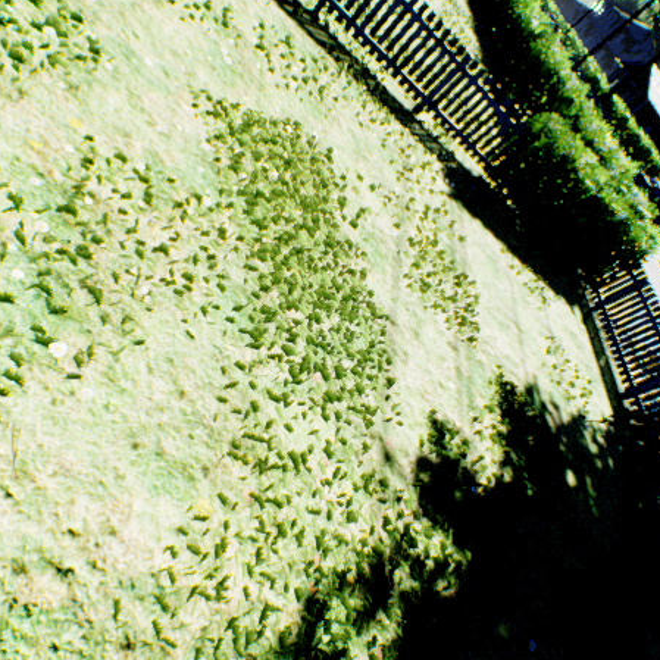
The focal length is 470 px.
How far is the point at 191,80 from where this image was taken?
4.97m

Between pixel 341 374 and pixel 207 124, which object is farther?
pixel 207 124

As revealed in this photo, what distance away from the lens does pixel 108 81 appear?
414 centimetres

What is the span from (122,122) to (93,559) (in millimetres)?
3374

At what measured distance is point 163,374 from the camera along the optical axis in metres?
3.16

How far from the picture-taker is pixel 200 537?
9.21 ft

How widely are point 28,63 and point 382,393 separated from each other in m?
3.97

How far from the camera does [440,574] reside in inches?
152

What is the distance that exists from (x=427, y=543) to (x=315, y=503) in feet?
3.72

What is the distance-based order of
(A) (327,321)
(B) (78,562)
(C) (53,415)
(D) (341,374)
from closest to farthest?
1. (B) (78,562)
2. (C) (53,415)
3. (D) (341,374)
4. (A) (327,321)

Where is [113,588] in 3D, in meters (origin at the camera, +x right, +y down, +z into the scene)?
(-1.09, 1.32, 2.41)

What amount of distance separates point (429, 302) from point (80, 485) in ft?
14.9

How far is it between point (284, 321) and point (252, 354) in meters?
0.52

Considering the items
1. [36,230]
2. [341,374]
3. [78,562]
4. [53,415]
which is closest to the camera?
[78,562]

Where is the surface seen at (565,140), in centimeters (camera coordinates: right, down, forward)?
(443, -355, 874)

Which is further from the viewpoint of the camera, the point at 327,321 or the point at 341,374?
the point at 327,321

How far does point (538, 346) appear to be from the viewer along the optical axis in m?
7.78

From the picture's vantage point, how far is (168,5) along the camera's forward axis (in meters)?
5.36

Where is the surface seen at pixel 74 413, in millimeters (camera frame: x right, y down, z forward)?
(-1439, 475, 2690)

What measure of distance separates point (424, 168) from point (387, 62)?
228 cm

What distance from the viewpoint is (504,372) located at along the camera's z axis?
6.48 metres

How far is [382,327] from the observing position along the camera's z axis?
5.07 metres

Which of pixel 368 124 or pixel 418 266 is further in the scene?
pixel 368 124
